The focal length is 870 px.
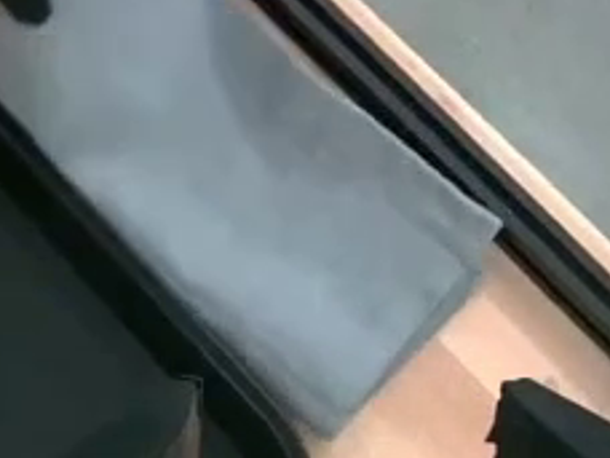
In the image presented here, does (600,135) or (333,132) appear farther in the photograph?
(600,135)

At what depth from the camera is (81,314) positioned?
365 millimetres

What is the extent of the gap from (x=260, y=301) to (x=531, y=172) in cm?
14.5

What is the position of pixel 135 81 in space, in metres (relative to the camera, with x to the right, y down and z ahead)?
(-0.076, -0.065, 0.392)

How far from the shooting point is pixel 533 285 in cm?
39.9

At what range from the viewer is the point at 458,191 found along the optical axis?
1.273ft

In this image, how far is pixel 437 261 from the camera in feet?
1.250

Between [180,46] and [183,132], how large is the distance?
0.136ft

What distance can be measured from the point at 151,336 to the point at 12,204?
0.085 metres

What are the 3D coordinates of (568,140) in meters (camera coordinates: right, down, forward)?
(0.413, -0.137, 1.391)

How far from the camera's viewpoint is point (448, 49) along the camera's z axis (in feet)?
4.648

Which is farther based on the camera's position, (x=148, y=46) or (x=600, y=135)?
(x=600, y=135)

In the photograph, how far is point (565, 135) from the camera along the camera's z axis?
4.574ft

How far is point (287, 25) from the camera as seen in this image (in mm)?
425

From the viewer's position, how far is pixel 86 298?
0.368m

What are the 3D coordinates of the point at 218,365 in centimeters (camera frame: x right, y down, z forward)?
(-3.5, 5.5, 34.9)

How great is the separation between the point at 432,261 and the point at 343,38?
11.2 centimetres

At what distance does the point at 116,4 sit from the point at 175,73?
4.3 centimetres

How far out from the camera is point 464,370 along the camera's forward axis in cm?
38.1

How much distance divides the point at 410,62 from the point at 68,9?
16.1 centimetres
